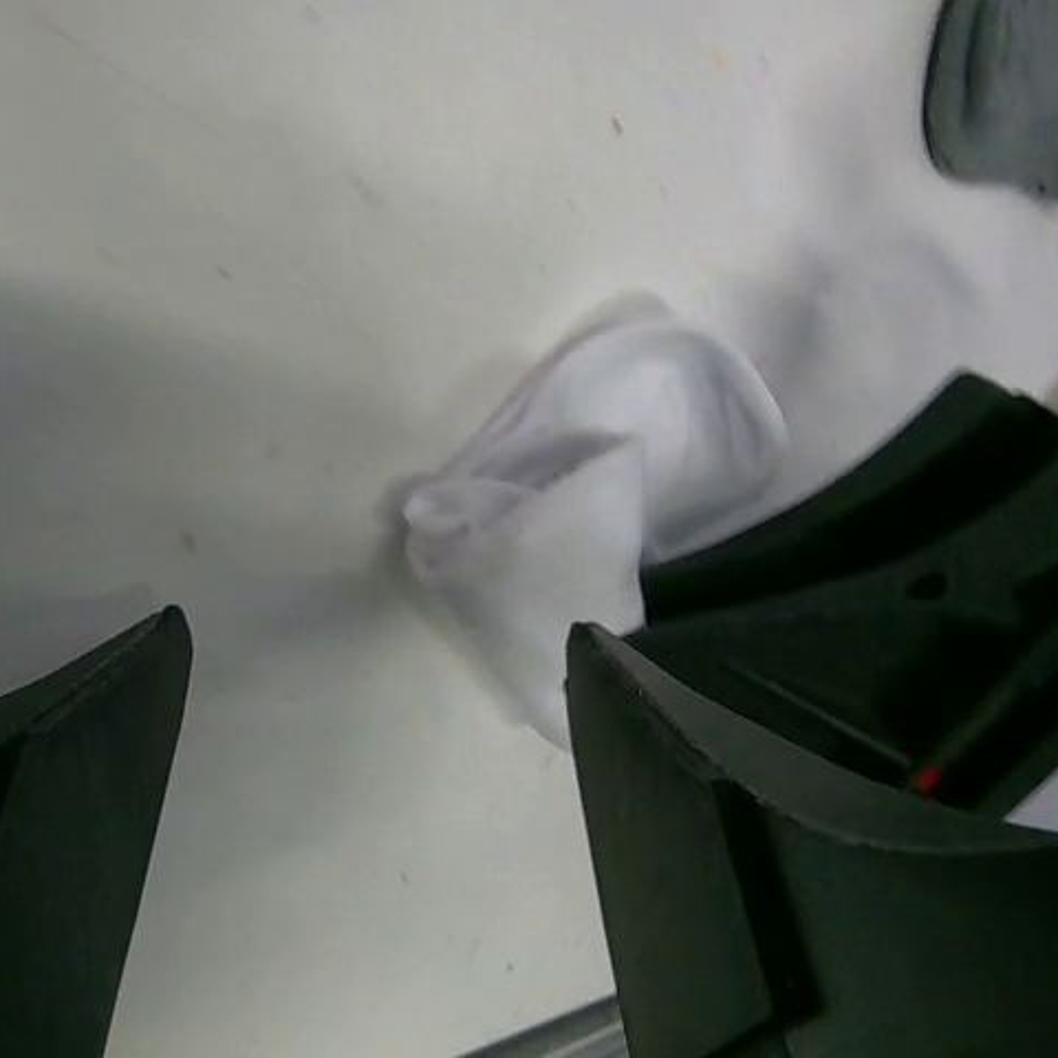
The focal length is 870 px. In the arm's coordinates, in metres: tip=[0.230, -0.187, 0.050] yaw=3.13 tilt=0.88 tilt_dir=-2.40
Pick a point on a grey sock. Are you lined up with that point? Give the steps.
Grey sock: at (1021, 82)
Where the gripper would land if it went straight down: (249, 570)
Gap right in the picture ~ 0.315 m
Gap up in the picture ~ 0.125 m
Picture right, in the arm's axes = (cos(yaw), sin(yaw)) = (cos(3.13), sin(3.13)) = (-1.000, 0.012)
Picture up, in the arm's axes = (-sin(yaw), cos(yaw)) = (-0.012, -1.000)
Move = gap right * picture right + gap up * picture up = 0.315 * (-1.000, 0.012) + 0.125 * (-0.012, -1.000) = (-0.317, -0.121) m
Goal = tip + move = (0.230, -0.187) + (-0.317, -0.121) = (-0.087, -0.308) m
Length of the move = sqrt((-0.317)**2 + (-0.121)**2) = 0.339 m
Lined up (within 0.02 m)? 0.339 >= 0.02, so no
